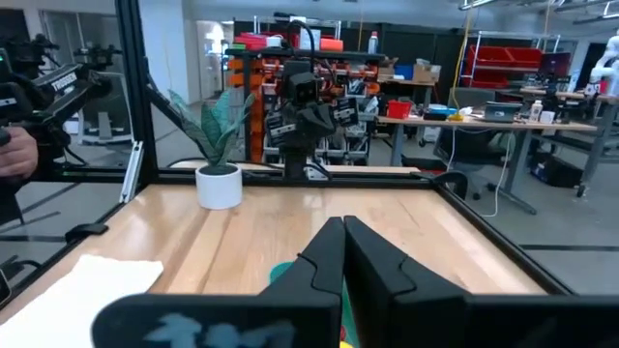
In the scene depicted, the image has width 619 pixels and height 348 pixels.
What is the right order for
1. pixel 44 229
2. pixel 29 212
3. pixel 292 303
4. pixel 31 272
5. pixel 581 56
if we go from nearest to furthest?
1. pixel 292 303
2. pixel 31 272
3. pixel 44 229
4. pixel 29 212
5. pixel 581 56

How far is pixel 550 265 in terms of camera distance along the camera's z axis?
6.417ft

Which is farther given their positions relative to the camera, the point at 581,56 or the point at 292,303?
the point at 581,56

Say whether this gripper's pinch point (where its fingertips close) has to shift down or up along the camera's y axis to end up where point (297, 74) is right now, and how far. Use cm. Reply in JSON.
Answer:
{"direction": "up", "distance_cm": 20.9}

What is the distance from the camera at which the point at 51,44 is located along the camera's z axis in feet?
10.88

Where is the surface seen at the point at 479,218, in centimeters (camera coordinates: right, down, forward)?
(34.0, 8.8, 62.9)

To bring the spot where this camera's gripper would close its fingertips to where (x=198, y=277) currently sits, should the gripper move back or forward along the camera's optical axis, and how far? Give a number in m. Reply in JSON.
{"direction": "forward", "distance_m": 0.342}

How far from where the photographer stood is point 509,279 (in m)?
0.47

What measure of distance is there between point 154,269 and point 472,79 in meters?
4.10

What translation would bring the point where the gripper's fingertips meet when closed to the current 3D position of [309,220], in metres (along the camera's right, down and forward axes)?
(-0.015, 0.073, 0.521)

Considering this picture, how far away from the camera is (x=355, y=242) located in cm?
8.2

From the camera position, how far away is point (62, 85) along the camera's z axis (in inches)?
29.67

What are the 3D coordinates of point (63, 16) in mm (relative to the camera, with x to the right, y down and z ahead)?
(-3243, -2074, 4057)

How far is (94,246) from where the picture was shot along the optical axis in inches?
20.11

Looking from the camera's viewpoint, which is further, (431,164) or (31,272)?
(431,164)

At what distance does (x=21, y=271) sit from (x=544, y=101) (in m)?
3.31

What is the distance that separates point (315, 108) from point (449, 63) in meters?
3.95

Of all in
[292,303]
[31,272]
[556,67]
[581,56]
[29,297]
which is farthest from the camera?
[581,56]

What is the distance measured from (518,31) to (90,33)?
5.84m

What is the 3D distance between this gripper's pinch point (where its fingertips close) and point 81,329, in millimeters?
388

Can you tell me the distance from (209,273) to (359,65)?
80.89 inches

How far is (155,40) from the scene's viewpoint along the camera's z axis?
437.9cm

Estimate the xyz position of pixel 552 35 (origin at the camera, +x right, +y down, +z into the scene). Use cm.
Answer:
(336.9, -195.3, 431.8)

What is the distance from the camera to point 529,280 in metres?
0.47

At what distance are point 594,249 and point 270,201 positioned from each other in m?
2.53

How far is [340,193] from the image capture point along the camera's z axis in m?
0.77

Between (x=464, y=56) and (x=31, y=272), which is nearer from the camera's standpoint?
(x=31, y=272)
